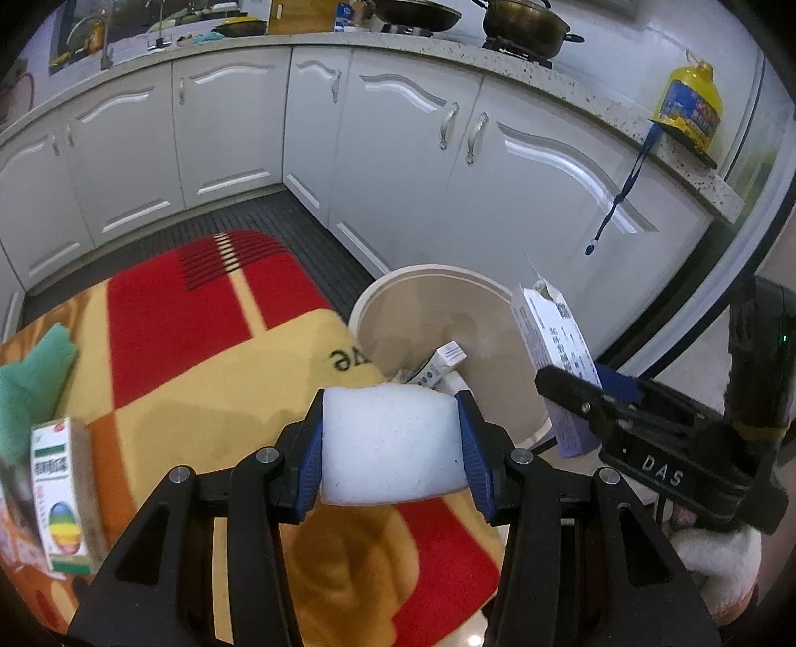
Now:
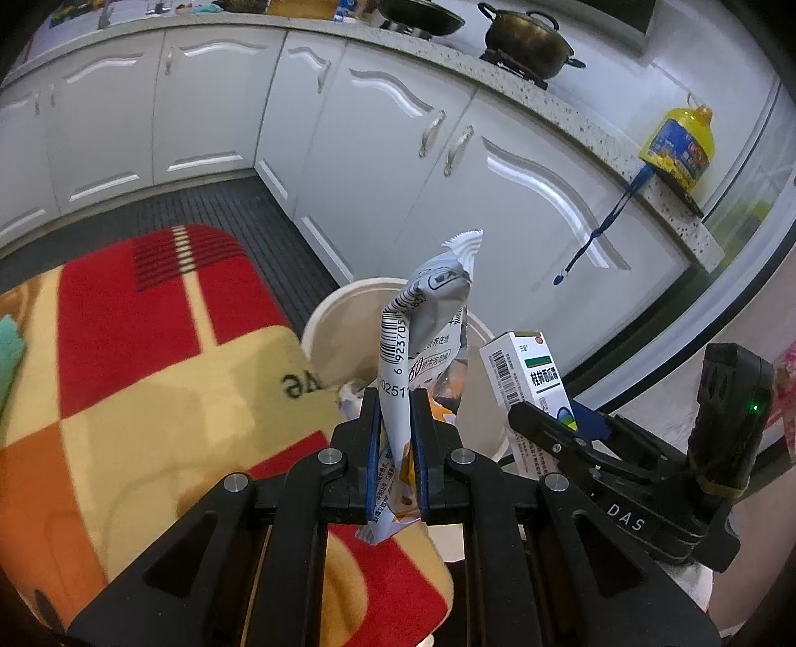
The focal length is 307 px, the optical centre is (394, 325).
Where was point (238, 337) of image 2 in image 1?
[287, 321]
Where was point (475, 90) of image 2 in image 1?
[482, 78]
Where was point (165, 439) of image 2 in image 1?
[219, 416]
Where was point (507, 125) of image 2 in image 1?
[518, 106]
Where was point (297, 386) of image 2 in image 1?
[345, 360]
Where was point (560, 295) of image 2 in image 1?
[593, 264]
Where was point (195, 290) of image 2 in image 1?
[242, 285]
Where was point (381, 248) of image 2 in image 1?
[417, 243]
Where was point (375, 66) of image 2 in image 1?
[384, 69]
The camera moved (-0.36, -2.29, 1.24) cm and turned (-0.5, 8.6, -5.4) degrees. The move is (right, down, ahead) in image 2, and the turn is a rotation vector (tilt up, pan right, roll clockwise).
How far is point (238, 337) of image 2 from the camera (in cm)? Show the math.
In image 1: (287, 321)
Lens distortion: too large to triangulate
Estimated depth ≈ 19.7 cm
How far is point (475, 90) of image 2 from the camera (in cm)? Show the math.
In image 1: (482, 78)
Lens distortion: too large to triangulate
Estimated depth ≈ 40.5 cm
